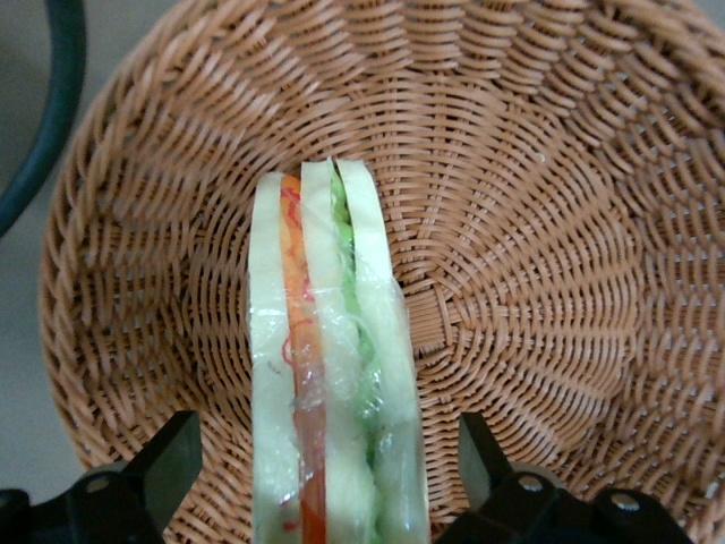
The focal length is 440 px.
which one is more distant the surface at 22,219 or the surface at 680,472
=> the surface at 22,219
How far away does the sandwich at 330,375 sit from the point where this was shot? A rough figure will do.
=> approximately 129 mm
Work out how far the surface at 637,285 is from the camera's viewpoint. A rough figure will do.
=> approximately 201 mm
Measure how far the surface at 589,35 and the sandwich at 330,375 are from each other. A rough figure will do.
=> approximately 147 mm
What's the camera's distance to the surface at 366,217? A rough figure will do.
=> approximately 162 mm
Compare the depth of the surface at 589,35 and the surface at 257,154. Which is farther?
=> the surface at 257,154
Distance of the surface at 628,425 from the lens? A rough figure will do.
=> approximately 206 mm
